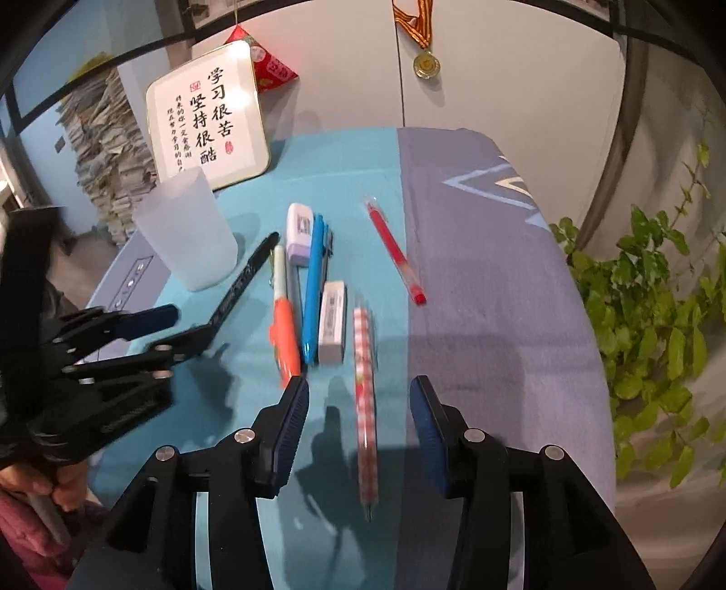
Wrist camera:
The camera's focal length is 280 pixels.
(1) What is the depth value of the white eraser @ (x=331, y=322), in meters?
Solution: The camera is 0.184 m from the white eraser @ (x=331, y=322).
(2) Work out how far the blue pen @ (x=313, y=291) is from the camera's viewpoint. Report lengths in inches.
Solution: Depth: 7.7 in.
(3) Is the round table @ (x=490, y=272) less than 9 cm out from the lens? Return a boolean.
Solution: false
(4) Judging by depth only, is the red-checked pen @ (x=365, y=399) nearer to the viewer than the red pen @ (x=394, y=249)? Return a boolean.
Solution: true
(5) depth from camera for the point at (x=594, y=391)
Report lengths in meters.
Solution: Roughly 0.135 m.
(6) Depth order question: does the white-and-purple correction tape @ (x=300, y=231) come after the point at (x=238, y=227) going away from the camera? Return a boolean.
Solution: false
